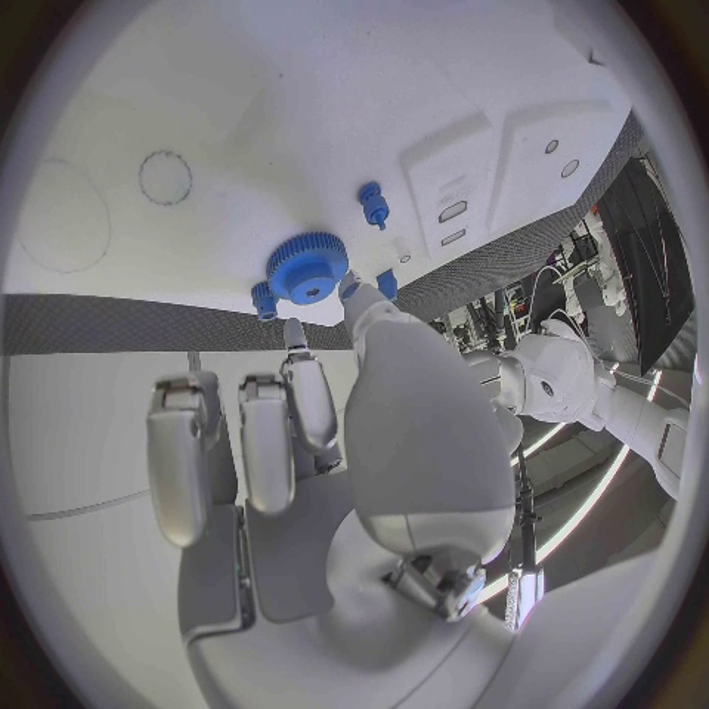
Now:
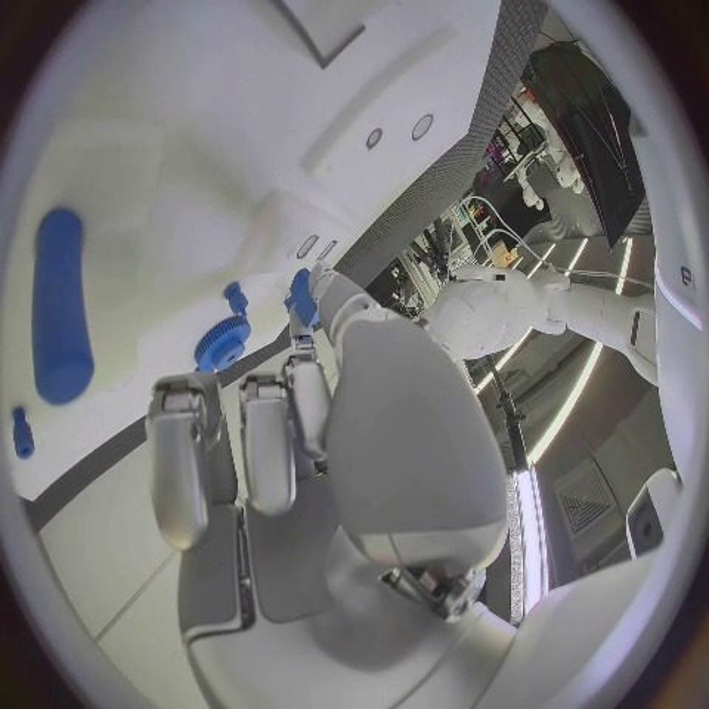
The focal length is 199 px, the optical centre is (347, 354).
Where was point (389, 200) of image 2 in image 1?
[508, 227]
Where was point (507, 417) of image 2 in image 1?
[523, 514]
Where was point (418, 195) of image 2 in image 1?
[515, 246]
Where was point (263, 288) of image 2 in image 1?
[384, 231]
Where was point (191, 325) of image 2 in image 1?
[302, 193]
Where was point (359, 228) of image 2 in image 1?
[476, 240]
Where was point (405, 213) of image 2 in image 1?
[496, 259]
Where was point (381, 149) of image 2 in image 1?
[543, 164]
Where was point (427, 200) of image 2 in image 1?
[514, 258]
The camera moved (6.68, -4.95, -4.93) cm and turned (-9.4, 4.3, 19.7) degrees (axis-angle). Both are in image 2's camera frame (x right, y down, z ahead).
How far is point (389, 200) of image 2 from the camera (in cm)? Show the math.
Match in image 1: (508, 227)
Lens distortion: too large to triangulate
Depth ≈ 19.5 cm
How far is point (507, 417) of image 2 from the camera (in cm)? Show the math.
Match in image 1: (523, 514)
Lens distortion: too large to triangulate
Depth ≈ 52.9 cm
